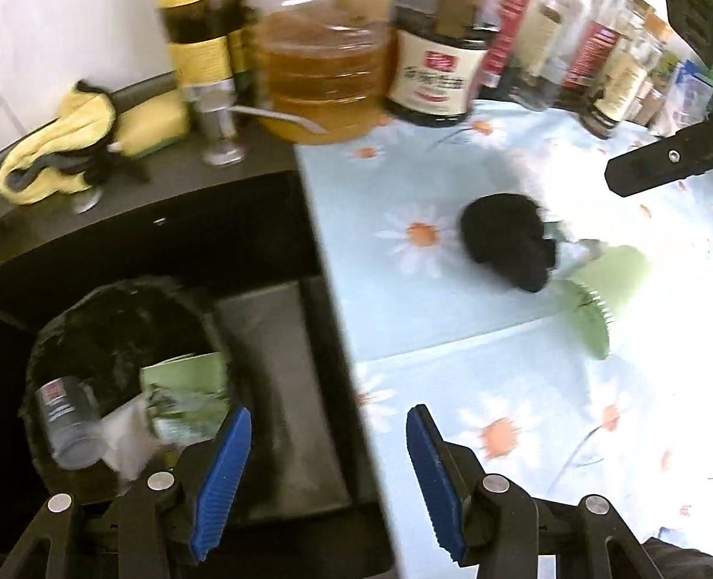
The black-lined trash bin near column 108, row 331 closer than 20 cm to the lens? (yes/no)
no
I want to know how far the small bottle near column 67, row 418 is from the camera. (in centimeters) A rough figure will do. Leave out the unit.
23
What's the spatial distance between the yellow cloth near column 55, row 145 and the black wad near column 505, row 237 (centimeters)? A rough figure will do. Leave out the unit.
39
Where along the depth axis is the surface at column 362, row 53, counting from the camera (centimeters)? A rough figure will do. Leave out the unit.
22
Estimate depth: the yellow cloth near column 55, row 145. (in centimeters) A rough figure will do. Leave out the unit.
23
